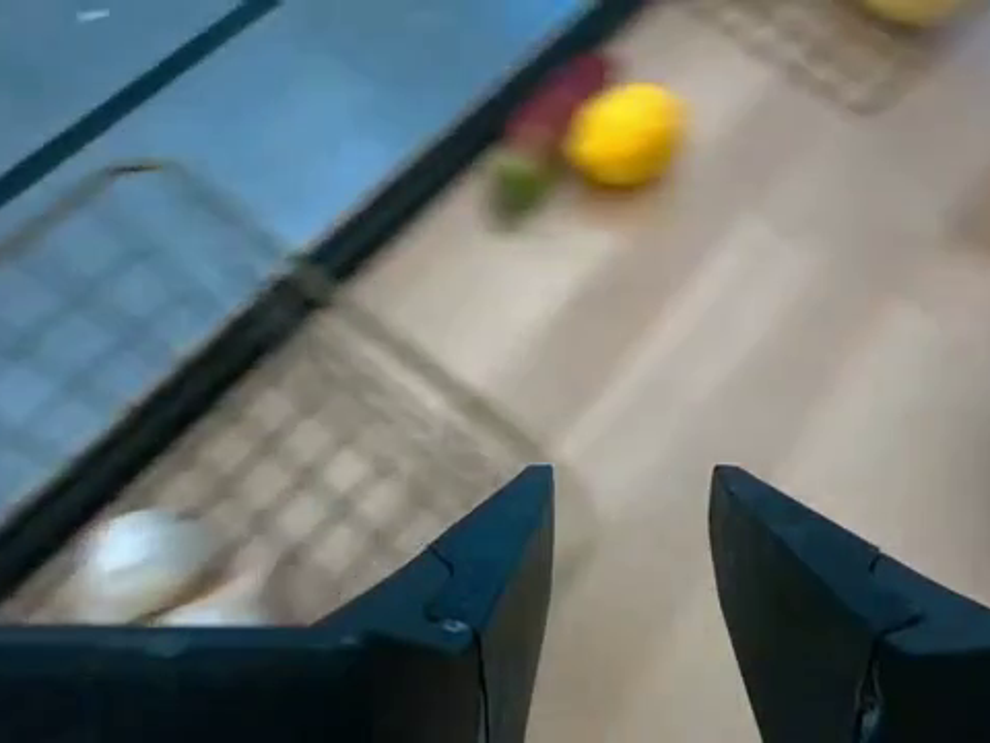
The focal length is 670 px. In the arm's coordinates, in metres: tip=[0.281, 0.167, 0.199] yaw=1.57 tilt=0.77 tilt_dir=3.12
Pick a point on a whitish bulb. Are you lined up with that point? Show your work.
Whitish bulb: at (135, 562)
Spot straight below the gripper: (596, 613)
Offset right in the image ≈ -0.188 m
Offset up in the image ≈ 0.015 m
Image right, in the arm's axes = (cos(yaw), sin(yaw)) = (cos(1.57), sin(1.57)) = (0.001, 1.000)
Image up, in the arm's axes = (-sin(yaw), cos(yaw)) = (-1.000, 0.001)
Move = offset right * image right + offset up * image up = -0.188 * (0.001, 1.000) + 0.015 * (-1.000, 0.001) = (-0.015, -0.188) m
Target = tip + move = (0.281, 0.167) + (-0.015, -0.188) = (0.266, -0.021) m
Distance to move = sqrt((-0.015)^2 + (-0.188)^2) = 0.189 m
Lined up (within 0.02 m)? 0.189 >= 0.02, so no
